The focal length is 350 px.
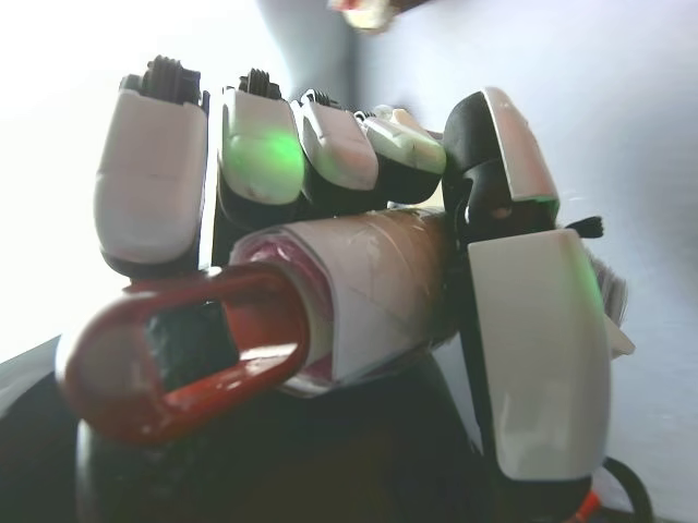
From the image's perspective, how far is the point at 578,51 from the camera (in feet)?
0.654

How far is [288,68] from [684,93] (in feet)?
1.155

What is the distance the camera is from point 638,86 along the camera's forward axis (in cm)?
18.0

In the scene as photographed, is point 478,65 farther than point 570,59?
Yes

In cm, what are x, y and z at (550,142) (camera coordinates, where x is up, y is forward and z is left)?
(10.0, 24.4, -14.3)

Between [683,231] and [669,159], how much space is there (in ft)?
0.142

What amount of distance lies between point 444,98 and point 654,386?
0.297 metres

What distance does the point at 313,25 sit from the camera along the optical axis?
0.357 meters

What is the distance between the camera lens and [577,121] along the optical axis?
0.220 m

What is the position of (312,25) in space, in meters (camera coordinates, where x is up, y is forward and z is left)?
(0.270, 0.357, 0.040)

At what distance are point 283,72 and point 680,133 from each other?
1.179 feet

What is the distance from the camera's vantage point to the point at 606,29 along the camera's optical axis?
18.1cm

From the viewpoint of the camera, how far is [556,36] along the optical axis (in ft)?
0.676

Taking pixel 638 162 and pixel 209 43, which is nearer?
pixel 638 162

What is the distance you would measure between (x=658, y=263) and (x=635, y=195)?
47 mm

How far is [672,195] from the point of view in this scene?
0.622 ft

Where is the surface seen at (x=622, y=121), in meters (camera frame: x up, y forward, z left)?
(0.094, 0.196, -0.160)

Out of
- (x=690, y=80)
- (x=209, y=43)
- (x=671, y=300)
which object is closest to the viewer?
(x=690, y=80)

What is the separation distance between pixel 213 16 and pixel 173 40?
0.141 feet

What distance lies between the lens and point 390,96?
0.384 metres

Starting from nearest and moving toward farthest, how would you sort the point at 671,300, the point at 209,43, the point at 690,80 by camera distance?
the point at 690,80 → the point at 671,300 → the point at 209,43

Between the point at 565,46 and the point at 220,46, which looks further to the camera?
the point at 220,46

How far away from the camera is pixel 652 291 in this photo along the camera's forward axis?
22.5cm
